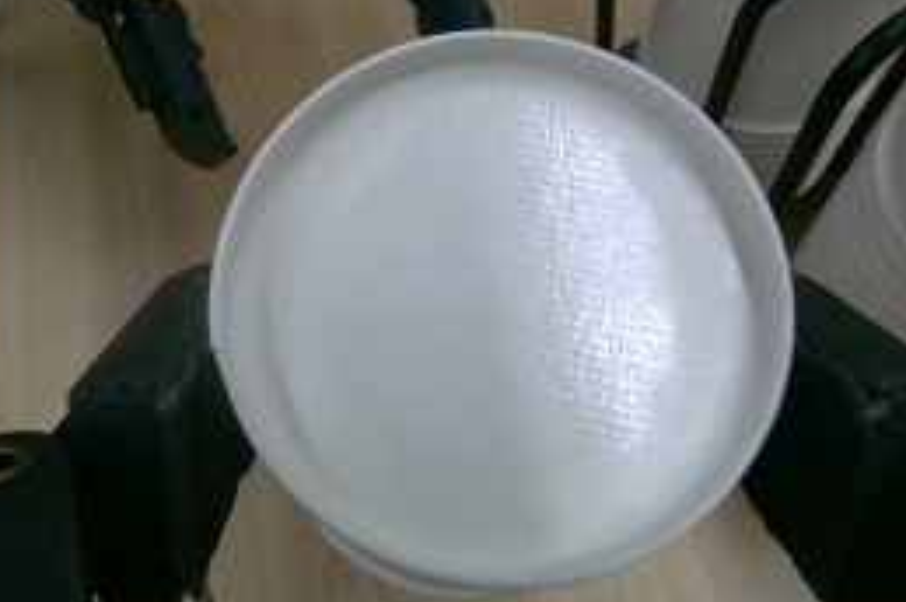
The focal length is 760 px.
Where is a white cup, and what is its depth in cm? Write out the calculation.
Pixel: (501, 313)
Opposite edges: (248, 435), (755, 182)
Apparent size = √((755 - 248)² + (435 - 182)²) = 567 px
Real size ≈ 5.8 cm
Depth = focal length · real size / apparent size = 760 · 5.8 / 567 = 7.8 cm
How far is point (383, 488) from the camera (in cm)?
7.5
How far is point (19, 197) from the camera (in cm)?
33.9
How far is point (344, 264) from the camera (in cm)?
8.1
